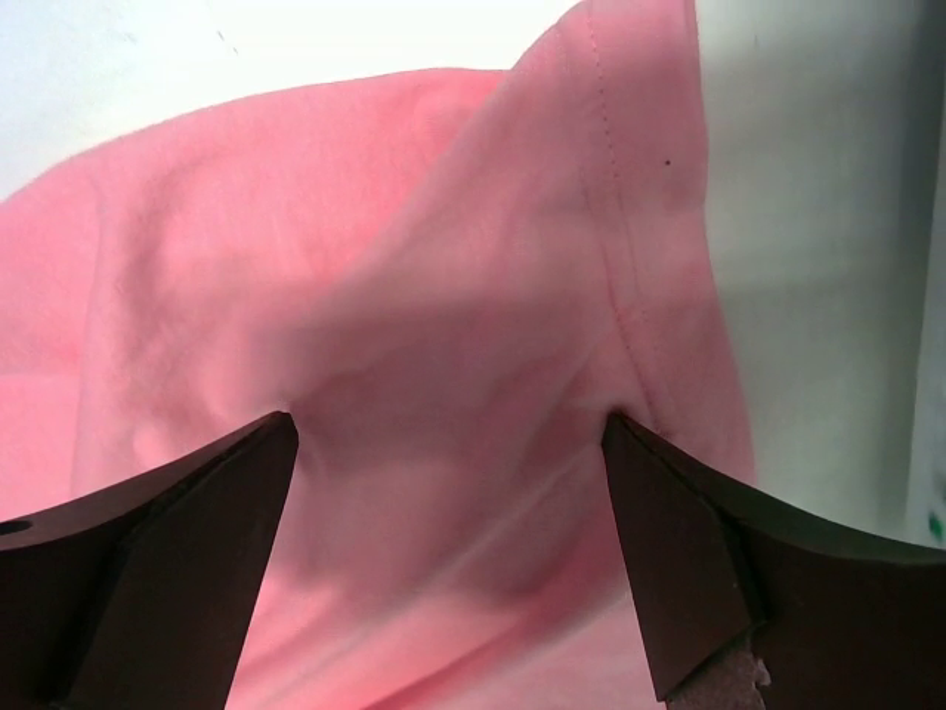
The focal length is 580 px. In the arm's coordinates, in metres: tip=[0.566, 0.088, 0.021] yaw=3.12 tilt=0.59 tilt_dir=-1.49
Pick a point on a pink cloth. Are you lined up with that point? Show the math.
Pink cloth: pixel (441, 265)
Where the gripper would land: (448, 428)
Gap right in the image ≈ -0.001 m
Gap up in the image ≈ 0.042 m
Image right, in the arm's axes = (cos(yaw), sin(yaw)) = (cos(3.12), sin(3.12)) = (-1.000, 0.022)
Image up, in the arm's axes = (-sin(yaw), cos(yaw)) = (-0.022, -1.000)
Move = gap right × image right + gap up × image up = -0.001 × (-1.000, 0.022) + 0.042 × (-0.022, -1.000) = (0.000, -0.042) m
Target = tip + move = (0.566, 0.088) + (0.000, -0.042) = (0.566, 0.046) m
Distance to move = √(0.000² + (-0.042)²) = 0.042 m
Lined up (within 0.02 m)? 0.042 ≥ 0.02, so no
